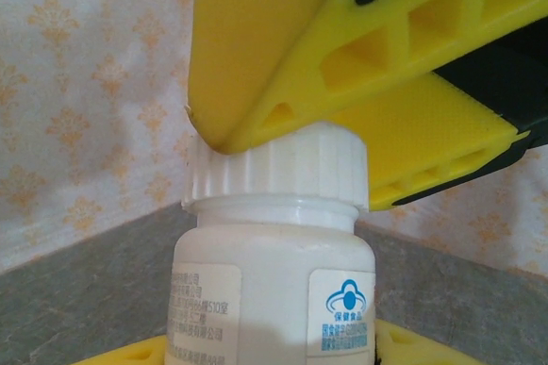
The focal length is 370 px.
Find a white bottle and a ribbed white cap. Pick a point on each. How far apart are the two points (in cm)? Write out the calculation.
White bottle: at (270, 351), depth ≈ 5.9 cm
Ribbed white cap: at (320, 160), depth ≈ 6.6 cm
Offset across the image ≈ 3.3 cm
Depth offset = 6.6 - 5.9 = 0.7 cm
Straight-line distance = √(offset across the image² + depth offset²) = √(3.3² + 0.7²) = 3.4 cm
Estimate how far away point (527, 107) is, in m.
0.092
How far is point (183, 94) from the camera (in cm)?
63.5
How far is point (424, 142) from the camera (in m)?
0.098
